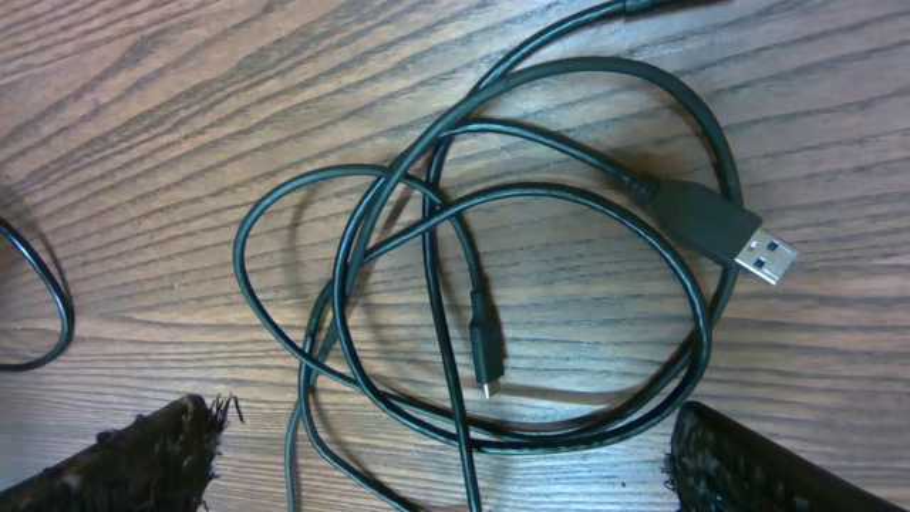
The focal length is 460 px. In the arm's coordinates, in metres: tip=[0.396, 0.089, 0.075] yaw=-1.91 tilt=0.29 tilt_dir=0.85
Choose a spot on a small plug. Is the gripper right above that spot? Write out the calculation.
Small plug: at (488, 346)
Where the gripper would land: (512, 280)
Error right in the picture: about -0.007 m
Error up in the picture: about -0.025 m
Picture right, in the arm's axes = (cos(yaw), sin(yaw)) = (cos(-1.91), sin(-1.91)) = (-0.333, -0.943)
Picture up, in the arm's axes = (-sin(yaw), cos(yaw)) = (0.943, -0.333)
Move = error right * picture right + error up * picture up = -0.007 * (-0.333, -0.943) + (-0.025) * (0.943, -0.333) = (-0.021, 0.015) m
New position = tip + move = (0.396, 0.089) + (-0.021, 0.015) = (0.375, 0.104) m
Distance to move = sqrt((-0.021)^2 + 0.015^2) = 0.026 m
Lined up (within 0.02 m)? 0.026 >= 0.02, so no
